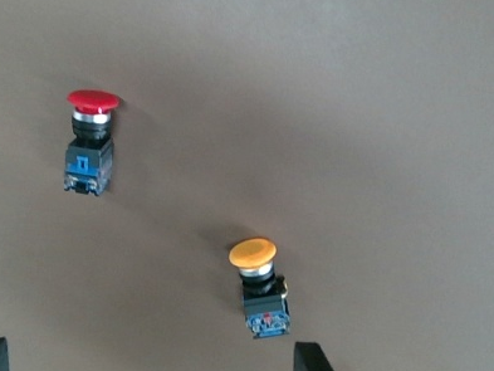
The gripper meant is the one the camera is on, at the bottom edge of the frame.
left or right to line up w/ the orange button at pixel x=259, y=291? right
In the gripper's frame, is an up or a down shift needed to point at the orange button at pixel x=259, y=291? down
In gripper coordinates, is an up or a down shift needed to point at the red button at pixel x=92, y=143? up
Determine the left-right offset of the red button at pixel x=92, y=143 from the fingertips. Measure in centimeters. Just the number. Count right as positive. -6.1
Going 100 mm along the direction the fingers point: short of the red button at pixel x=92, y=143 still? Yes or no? Yes.
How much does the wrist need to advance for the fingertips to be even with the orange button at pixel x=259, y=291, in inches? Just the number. 9.1
